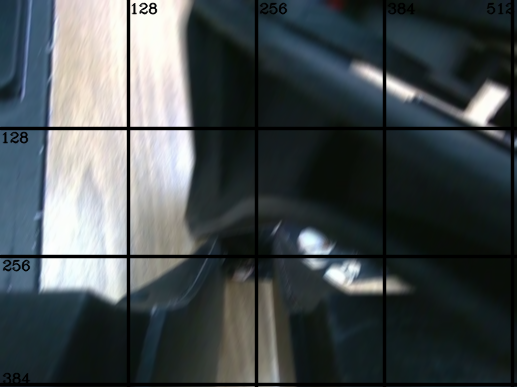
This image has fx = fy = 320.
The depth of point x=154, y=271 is 14.1 cm.
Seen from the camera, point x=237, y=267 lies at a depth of 14.6 cm.
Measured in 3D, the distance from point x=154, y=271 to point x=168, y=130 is 7.1 cm.
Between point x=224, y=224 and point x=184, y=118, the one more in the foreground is point x=224, y=224.
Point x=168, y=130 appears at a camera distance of 16.4 cm.
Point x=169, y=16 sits 18.6 cm from the camera.
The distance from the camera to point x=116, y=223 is 14.2 cm.
